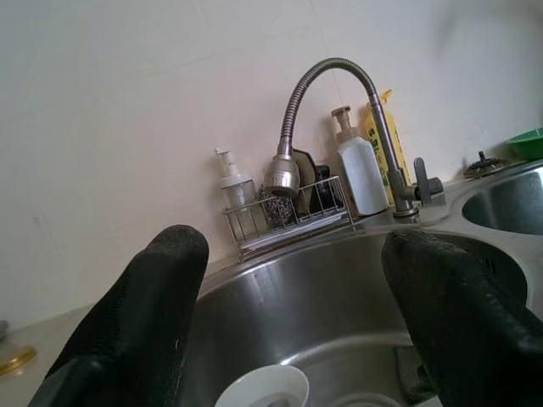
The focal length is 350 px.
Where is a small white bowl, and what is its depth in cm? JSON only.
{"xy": [276, 385], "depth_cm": 43.6}
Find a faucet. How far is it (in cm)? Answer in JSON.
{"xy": [282, 180], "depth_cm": 37.5}
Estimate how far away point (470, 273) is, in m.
0.067
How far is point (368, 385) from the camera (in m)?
0.453
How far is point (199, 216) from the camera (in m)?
0.615
